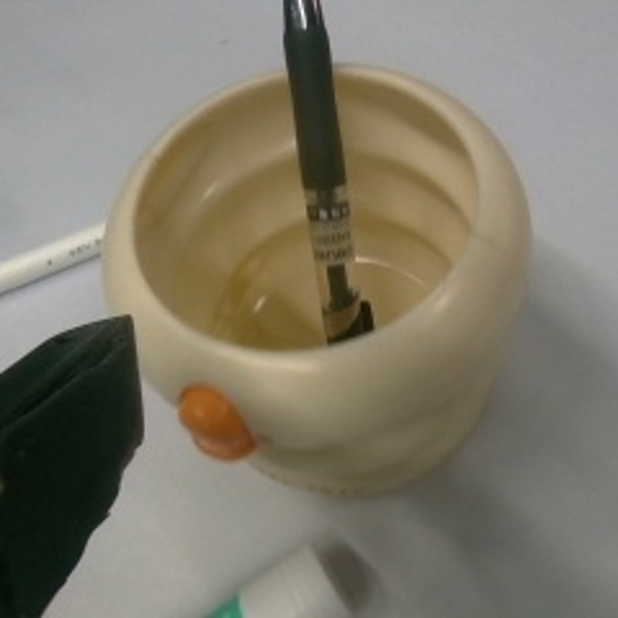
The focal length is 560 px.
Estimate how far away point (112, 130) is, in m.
0.285
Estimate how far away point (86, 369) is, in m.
0.073
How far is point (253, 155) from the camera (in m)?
0.163
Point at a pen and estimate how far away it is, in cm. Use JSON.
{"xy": [320, 166], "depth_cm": 14.0}
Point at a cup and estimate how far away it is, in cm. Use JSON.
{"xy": [423, 387], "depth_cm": 11.2}
